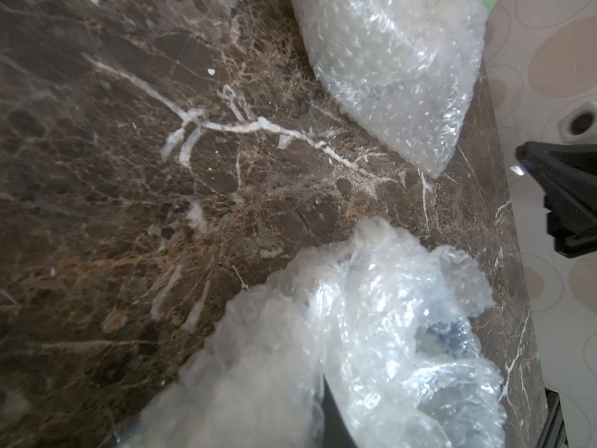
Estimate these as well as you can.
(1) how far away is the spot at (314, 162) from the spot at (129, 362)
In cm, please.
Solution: About 14.6 centimetres apart.
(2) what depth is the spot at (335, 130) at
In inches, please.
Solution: Approximately 7.7 inches.
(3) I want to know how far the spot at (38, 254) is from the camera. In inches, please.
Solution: I'd say 3.3 inches.
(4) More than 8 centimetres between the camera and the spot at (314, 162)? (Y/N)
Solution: Y
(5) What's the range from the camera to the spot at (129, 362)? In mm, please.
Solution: The camera is 98 millimetres from the spot at (129, 362).
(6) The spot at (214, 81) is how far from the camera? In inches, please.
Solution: About 5.4 inches.
